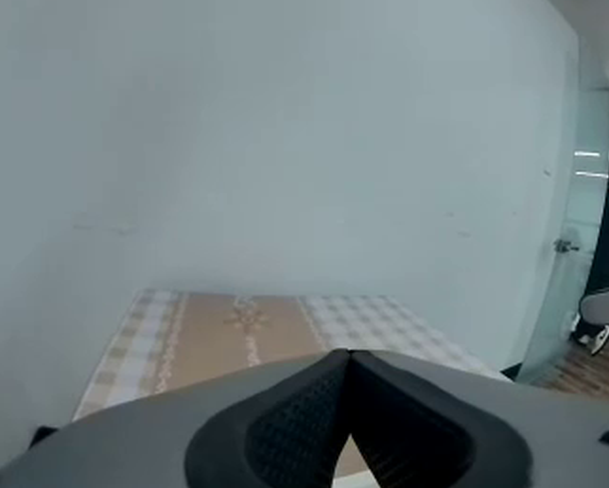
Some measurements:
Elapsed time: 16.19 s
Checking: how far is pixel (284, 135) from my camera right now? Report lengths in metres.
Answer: 0.809 m
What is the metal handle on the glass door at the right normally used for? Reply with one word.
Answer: Opening
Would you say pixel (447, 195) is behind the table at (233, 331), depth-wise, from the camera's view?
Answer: yes
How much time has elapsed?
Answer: The elapsed time is 16.19 s.
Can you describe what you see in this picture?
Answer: Beyond a dark two-fingered gripper, a table with a beige and white checkered covering stands against a plain pale wall, with a glass door and part of a wooden floor at the right.
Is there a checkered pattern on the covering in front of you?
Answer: Yes, there is.
